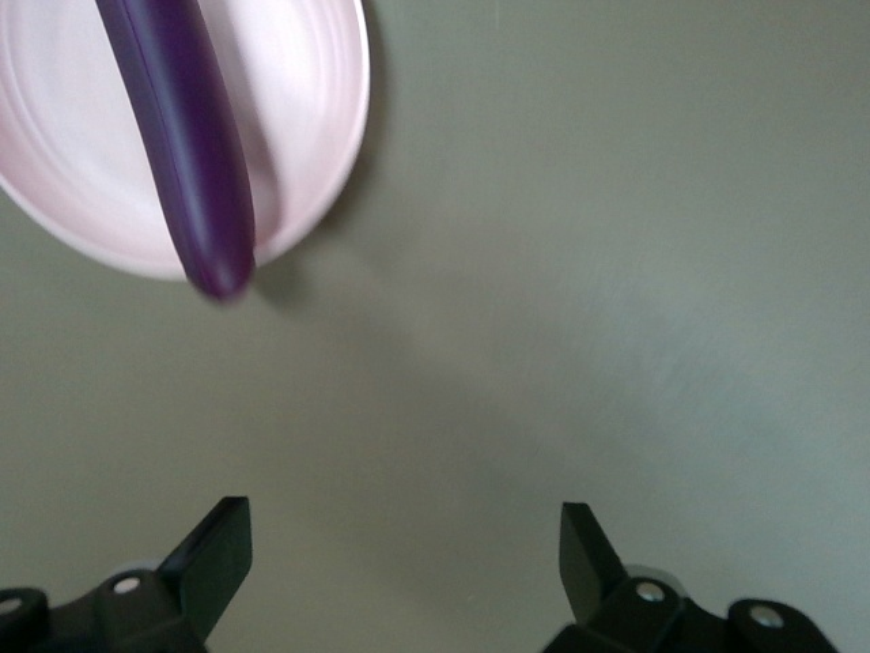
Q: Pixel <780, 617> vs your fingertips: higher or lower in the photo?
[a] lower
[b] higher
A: [a] lower
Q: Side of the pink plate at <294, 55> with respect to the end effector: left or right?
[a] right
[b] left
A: [b] left
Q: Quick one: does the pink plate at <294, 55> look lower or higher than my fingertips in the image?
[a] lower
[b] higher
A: [b] higher
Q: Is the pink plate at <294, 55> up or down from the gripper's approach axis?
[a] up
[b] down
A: [a] up
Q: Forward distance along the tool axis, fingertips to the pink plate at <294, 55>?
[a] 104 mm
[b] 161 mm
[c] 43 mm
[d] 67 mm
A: [a] 104 mm
